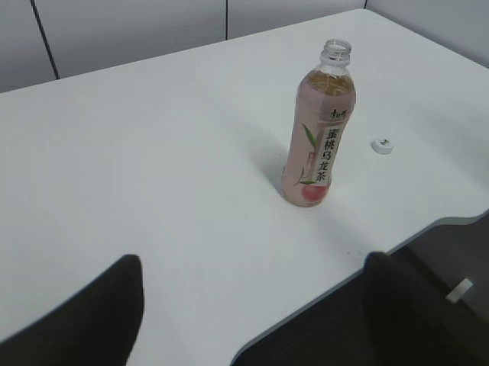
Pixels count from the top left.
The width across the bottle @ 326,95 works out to 4.7 centimetres.
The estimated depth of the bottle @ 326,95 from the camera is 32.5 centimetres.
